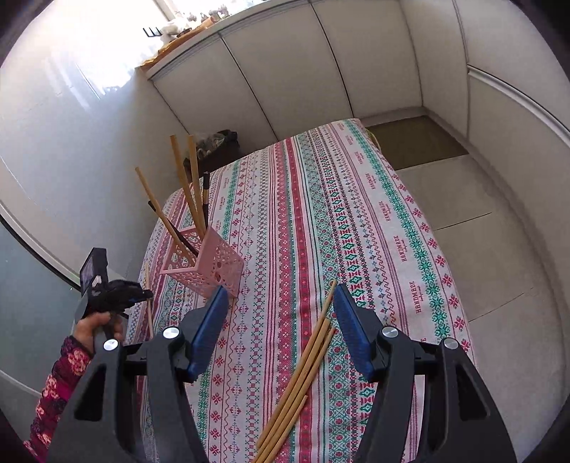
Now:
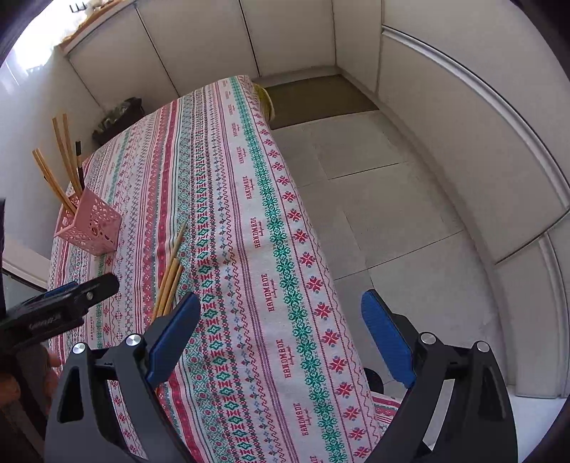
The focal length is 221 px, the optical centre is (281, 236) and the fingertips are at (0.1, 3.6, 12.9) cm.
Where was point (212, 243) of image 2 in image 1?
[371, 306]
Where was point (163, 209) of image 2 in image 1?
[303, 261]
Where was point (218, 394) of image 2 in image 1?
[356, 452]
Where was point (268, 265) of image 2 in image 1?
[427, 330]
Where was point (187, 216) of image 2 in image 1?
[336, 273]
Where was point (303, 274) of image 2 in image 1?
[456, 337]
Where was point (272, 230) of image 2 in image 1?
[431, 295]
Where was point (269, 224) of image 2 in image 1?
[427, 289]
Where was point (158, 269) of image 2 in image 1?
[301, 328]
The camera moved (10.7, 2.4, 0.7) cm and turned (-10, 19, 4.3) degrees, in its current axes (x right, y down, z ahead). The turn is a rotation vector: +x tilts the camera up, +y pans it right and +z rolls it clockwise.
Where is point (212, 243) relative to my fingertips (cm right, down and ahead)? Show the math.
Same point in image 1: (371, 306)
Lens distortion: too large to triangulate
Depth by eye: about 25.4 cm
Right of the camera: about -8.1 cm
Down from the camera: about 0.8 cm
From the fingertips = (right, down, depth) - fingertips = (-8.1, 0.8, 25.4) - (0.1, 3.6, 12.9) = (-8.2, -2.8, 12.5) cm
Between the fingers? no
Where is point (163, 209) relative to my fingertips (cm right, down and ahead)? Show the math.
Same point in image 1: (303, 261)
Lens distortion: too large to triangulate
Depth by eye: about 30.1 cm
Right of the camera: about -17.9 cm
Down from the camera: about -4.0 cm
From the fingertips = (right, down, depth) - fingertips = (-17.9, -4.0, 30.1) - (0.1, 3.6, 12.9) = (-18.0, -7.6, 17.2) cm
Between the fingers? no
